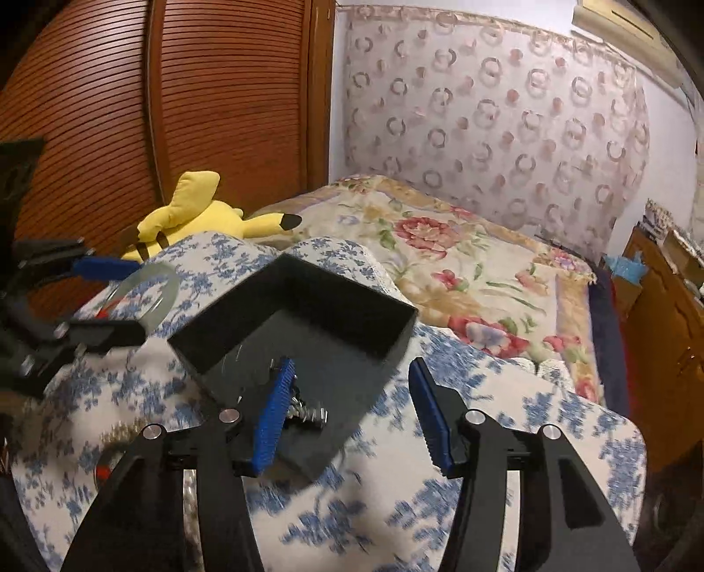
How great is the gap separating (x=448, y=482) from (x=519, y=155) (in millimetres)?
1921

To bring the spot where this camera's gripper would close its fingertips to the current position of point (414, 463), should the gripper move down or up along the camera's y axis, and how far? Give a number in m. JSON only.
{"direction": "down", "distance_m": 0.075}

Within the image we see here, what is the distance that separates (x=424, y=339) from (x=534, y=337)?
21.95 inches

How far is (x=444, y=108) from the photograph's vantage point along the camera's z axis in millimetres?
1441

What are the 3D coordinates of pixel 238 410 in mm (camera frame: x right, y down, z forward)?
(-37, 38, 80)

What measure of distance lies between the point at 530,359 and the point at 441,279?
1.155 ft

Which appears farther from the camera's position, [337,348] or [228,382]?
[337,348]

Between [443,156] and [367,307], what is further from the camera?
[443,156]

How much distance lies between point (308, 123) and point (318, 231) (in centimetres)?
62.9

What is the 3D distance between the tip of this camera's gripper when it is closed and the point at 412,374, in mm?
32

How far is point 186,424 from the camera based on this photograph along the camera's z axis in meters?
0.162

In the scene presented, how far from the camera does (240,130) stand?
81.3 cm

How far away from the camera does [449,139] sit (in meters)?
1.559

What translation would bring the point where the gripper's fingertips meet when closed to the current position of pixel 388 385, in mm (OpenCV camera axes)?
(29, 32, 72)

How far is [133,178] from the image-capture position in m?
0.575

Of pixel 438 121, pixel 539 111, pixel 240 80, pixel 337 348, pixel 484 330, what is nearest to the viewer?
pixel 337 348

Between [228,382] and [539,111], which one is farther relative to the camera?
[539,111]

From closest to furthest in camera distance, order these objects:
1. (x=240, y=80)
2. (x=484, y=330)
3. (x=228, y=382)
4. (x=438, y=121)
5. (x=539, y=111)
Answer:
1. (x=228, y=382)
2. (x=484, y=330)
3. (x=240, y=80)
4. (x=539, y=111)
5. (x=438, y=121)

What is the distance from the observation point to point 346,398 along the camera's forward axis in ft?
0.626

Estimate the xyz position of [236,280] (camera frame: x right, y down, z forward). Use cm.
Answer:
(-13.1, -1.9, 29.3)

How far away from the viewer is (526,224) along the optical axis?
1574 mm

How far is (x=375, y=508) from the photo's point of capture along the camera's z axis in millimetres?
130

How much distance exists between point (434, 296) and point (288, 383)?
0.635 meters

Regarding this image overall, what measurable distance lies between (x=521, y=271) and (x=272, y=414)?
100.0cm

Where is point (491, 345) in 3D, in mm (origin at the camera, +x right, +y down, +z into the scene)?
(324, 110, 556)

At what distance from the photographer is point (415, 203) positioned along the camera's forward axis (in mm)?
1193

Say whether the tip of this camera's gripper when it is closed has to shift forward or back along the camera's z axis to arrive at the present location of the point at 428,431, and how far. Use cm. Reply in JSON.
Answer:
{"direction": "back", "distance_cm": 4.8}
